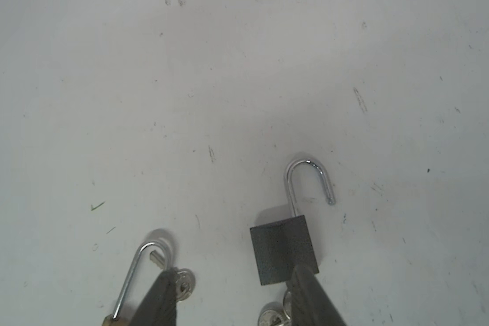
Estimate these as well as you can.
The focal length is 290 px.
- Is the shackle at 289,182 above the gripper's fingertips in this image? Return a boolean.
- True
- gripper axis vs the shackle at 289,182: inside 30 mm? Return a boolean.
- False
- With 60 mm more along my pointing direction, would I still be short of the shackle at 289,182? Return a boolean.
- True
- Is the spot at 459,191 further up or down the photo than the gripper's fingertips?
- Up
